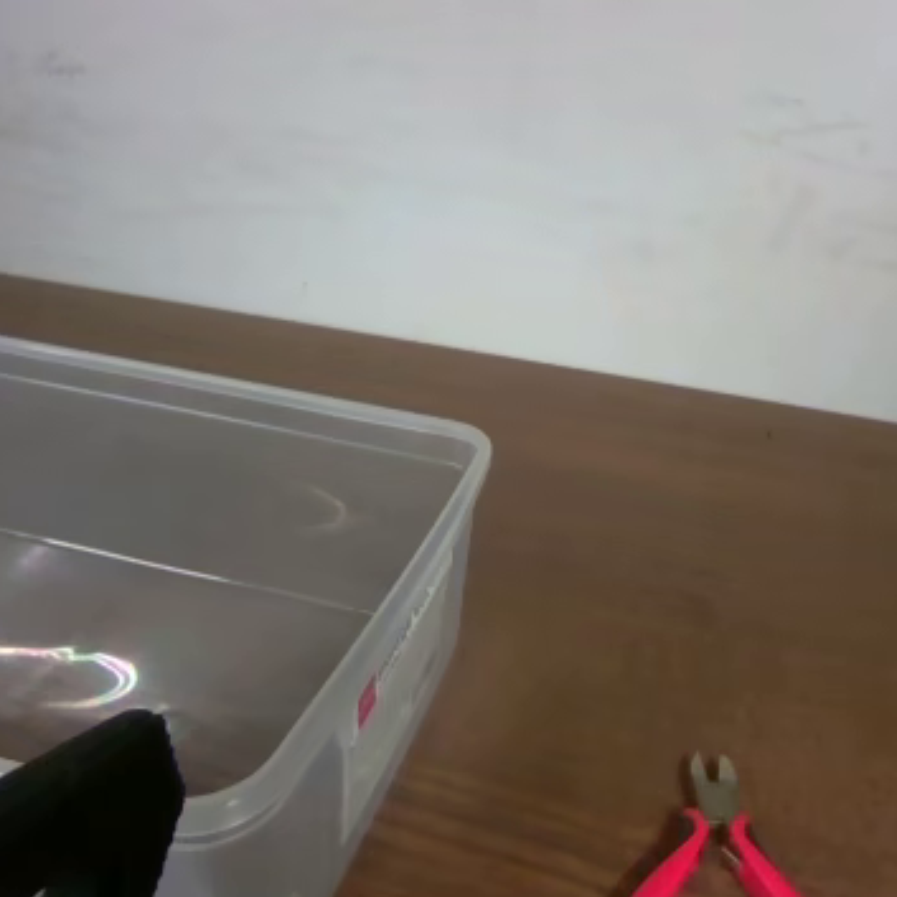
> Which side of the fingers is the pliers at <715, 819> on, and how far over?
About 0.049 metres to the right, I think.
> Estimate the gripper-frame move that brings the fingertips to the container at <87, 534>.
You'd move 0.227 metres to the left, 0.123 metres down and 0.259 metres forward.
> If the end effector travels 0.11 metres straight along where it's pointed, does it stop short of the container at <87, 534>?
Yes.
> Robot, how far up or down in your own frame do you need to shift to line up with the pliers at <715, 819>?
Looks like 0.161 metres down.
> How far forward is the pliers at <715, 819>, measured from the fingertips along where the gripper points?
It's 0.133 metres.
